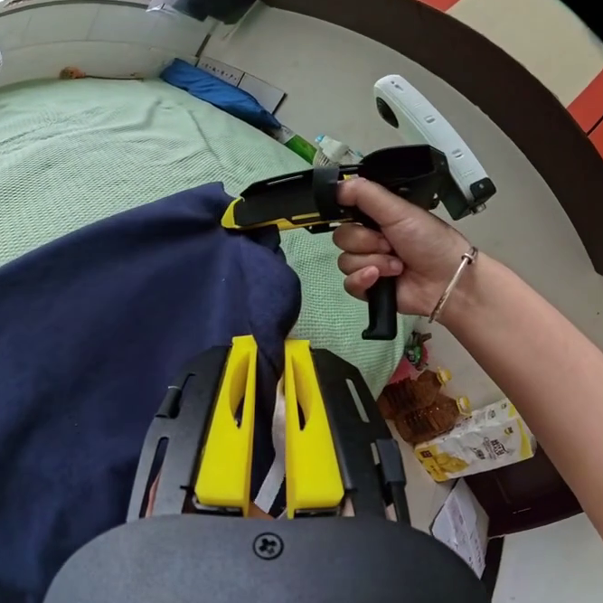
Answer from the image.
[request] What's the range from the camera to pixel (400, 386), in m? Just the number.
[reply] 1.233
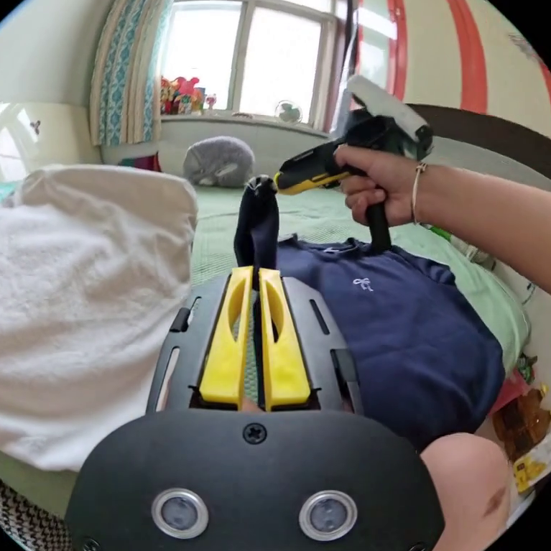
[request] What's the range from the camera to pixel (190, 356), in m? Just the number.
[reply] 0.068
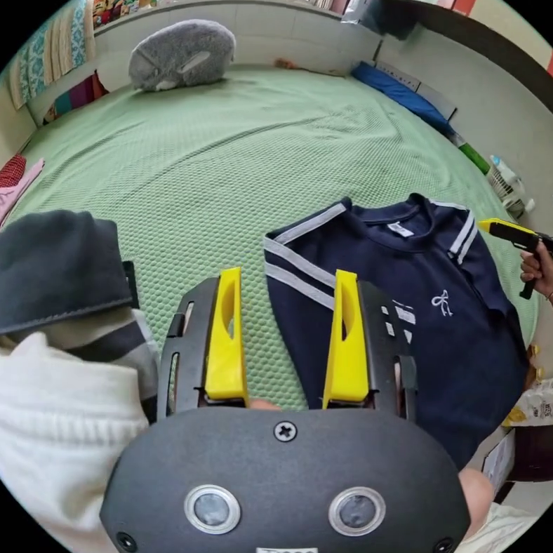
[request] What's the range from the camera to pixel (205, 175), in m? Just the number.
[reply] 0.299
